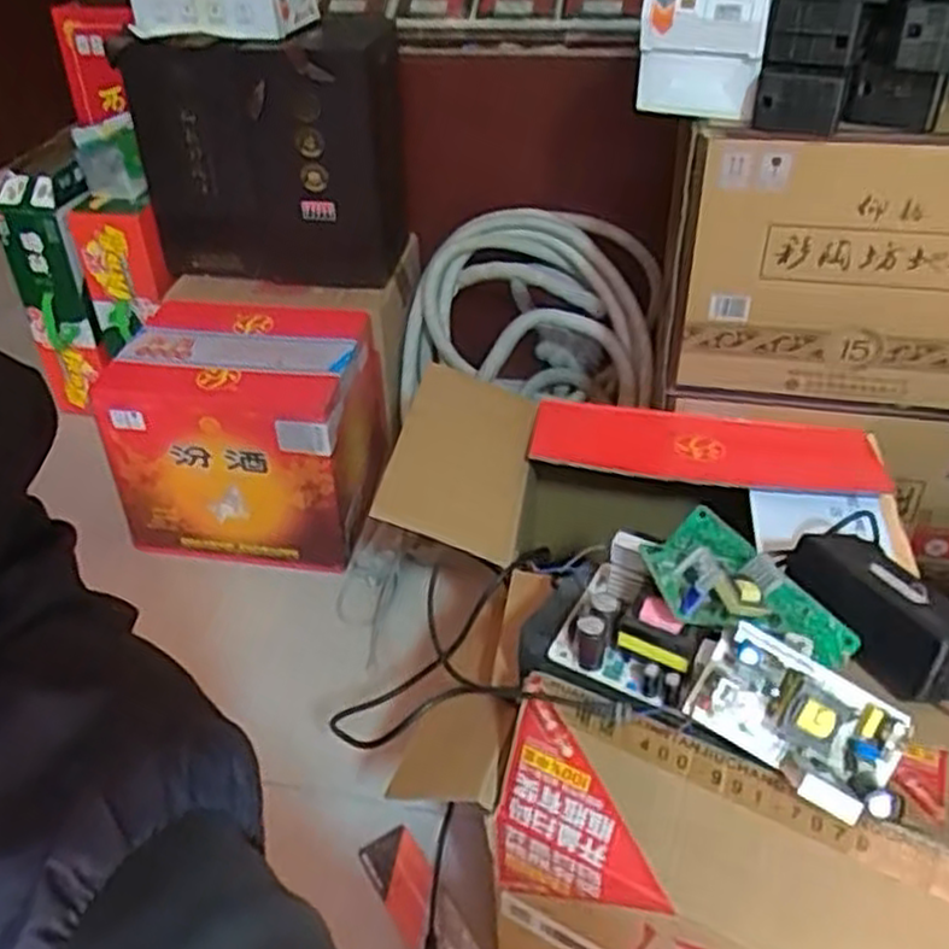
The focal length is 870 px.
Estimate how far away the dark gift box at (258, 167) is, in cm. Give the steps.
Edges: (139, 152), (404, 152)
True size ≈ 38.4 cm
Size in the image = 404 - 139 = 265 px
Distance = focal length · true size / size in the image = 870 · 38.4 / 265 = 126.1 cm
